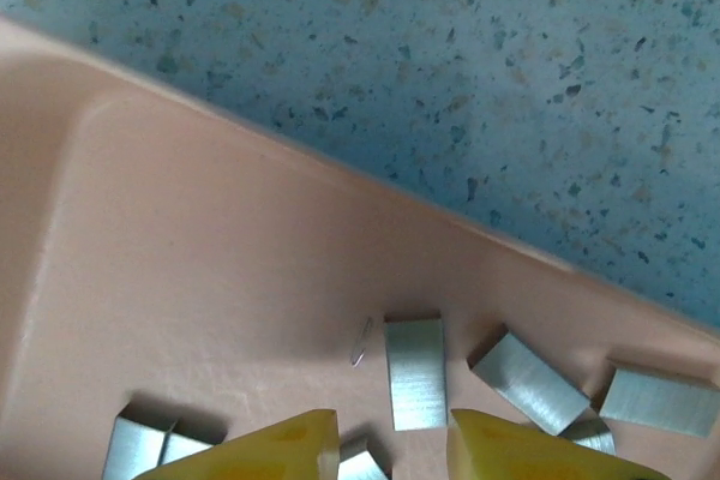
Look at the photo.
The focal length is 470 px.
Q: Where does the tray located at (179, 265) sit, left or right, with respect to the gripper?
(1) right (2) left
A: 2
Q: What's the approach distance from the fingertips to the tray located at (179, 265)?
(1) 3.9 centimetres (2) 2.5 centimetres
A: 2
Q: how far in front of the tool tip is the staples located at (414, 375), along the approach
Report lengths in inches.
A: 0.6 inches
